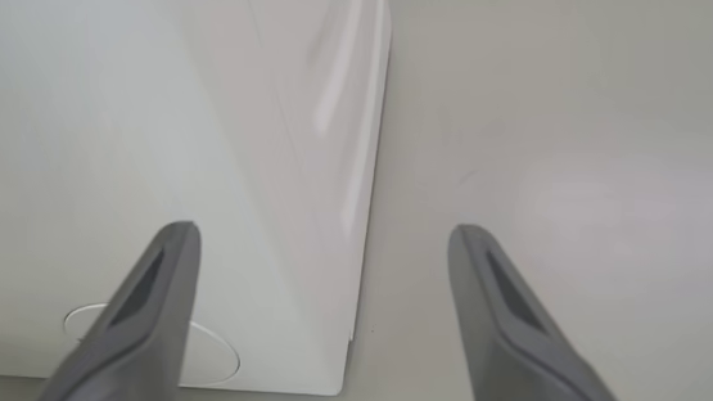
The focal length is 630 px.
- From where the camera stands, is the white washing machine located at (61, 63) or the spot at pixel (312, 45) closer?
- the white washing machine located at (61, 63)
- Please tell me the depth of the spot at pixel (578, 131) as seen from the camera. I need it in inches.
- around 22.4 inches
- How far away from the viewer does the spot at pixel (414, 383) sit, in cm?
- around 42.9 centimetres
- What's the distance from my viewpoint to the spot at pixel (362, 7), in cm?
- around 52.0 centimetres
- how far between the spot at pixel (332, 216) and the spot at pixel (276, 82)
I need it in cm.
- around 11.9 centimetres
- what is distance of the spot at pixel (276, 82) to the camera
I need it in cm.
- around 28.6 centimetres
